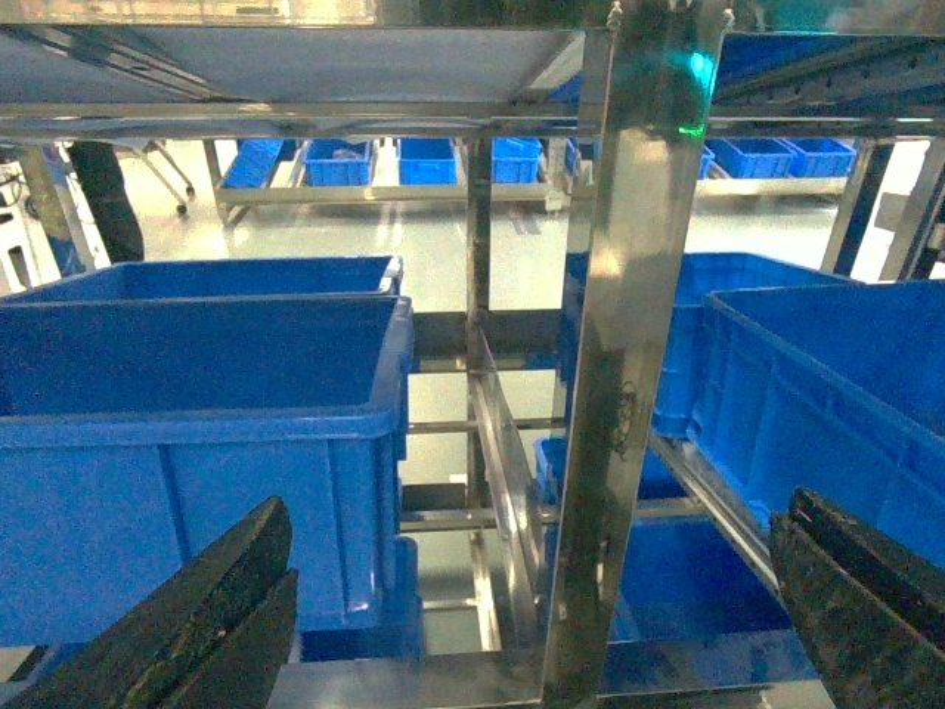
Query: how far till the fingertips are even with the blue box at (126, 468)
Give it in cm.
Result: Approximately 20.5 cm.
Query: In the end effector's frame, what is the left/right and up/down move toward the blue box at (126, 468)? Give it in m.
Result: You'd move 0.225 m left and 0.165 m down.
